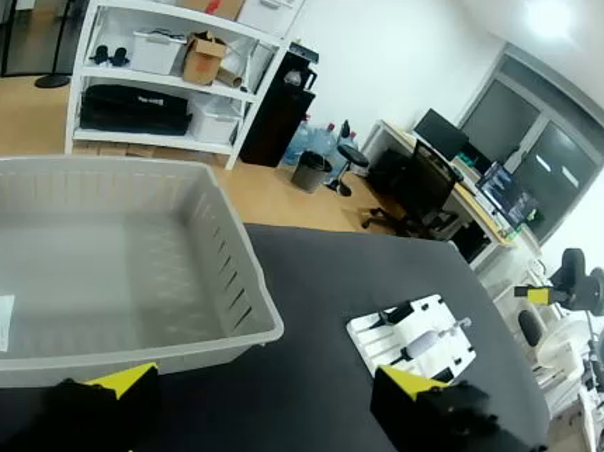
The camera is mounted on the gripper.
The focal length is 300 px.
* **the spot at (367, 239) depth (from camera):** 586 mm
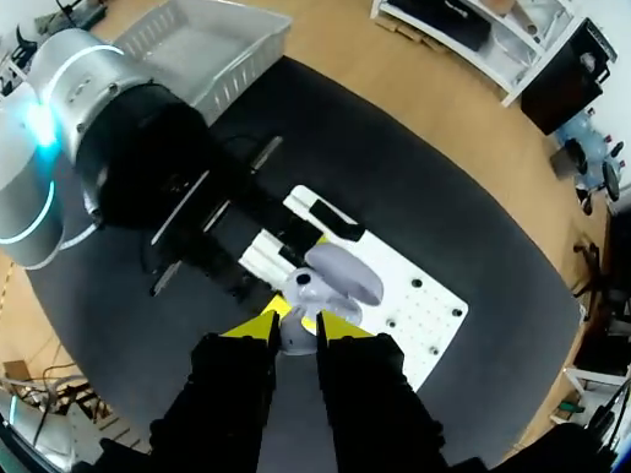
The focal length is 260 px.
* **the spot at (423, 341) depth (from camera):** 305 mm
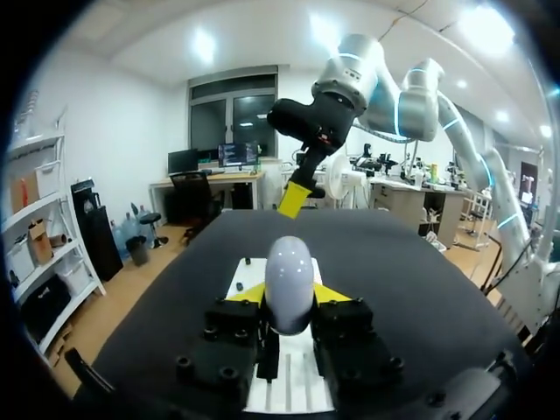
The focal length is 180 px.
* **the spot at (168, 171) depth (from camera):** 2261 mm
